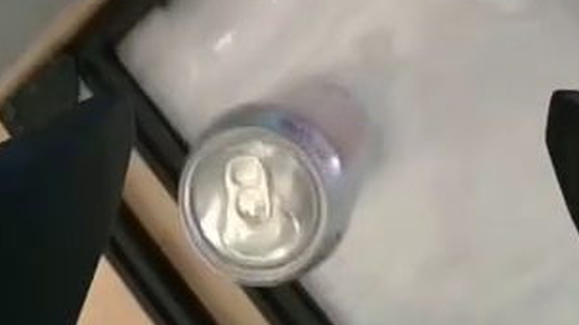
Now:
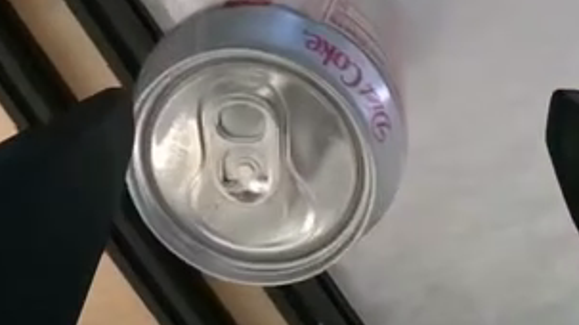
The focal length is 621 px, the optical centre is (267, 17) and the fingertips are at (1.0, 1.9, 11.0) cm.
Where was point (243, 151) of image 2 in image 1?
[249, 192]
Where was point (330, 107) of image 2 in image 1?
[298, 162]
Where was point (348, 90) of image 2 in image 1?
[308, 149]
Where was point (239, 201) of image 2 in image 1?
[248, 224]
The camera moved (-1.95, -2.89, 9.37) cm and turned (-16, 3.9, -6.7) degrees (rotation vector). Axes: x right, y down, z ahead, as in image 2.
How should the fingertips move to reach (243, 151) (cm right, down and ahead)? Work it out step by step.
In image 1: (249, 192)
Lens distortion: small
Corrected for the turn = (249, 192) rotated by (16, -3.9, 6.7) degrees = (198, 9)
Shift in y = 9 - 151 = -142 px
Pixels from centre = 9 - 17 = -8 px
Depth = (focal length * move down - pixels from centre * move ahead) / shift = (621 * (-2.89) - (-8) * 9.37) / (-142) = (-1794.69 - (-74.96)) / (-142) = -1719.73 / (-142) = 12.1 cm
Right of the camera = (x - centre x) * depth / focal length = (243 - 267) * 12.1 / 621 = -0.5 cm
Down from the camera = (y - centre y) * depth / focal length = (151 - 17) * 12.1 / 621 = 2.6 cm
Offset = (right, down, depth) - fingertips = (-0.5, 2.6, 12.1) - (1.0, 1.9, 11.0) = (-1.5, 0.7, 1.1) cm
Between the fingers? maybe
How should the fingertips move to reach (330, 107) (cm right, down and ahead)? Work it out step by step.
In image 1: (298, 162)
Lens distortion: small
Corrected for the turn = (298, 162) rotated by (16, -3.9, 6.7) degrees = (249, -14)
Shift in y = -14 - 107 = -121 px
Pixels from centre = -14 - 17 = -31 px
Depth = (focal length * move down - pixels from centre * move ahead) / shift = (621 * (-2.89) - (-31) * 9.37) / (-121) = (-1794.69 - (-290.47)) / (-121) = -1504.22 / (-121) = 12.4 cm
Right of the camera = (x - centre x) * depth / focal length = (330 - 267) * 12.4 / 621 = 1.3 cm
Down from the camera = (y - centre y) * depth / focal length = (107 - 17) * 12.4 / 621 = 1.8 cm
Offset = (right, down, depth) - fingertips = (1.3, 1.8, 12.4) - (1.0, 1.9, 11.0) = (0.3, -0.1, 1.4) cm
Between the fingers? maybe
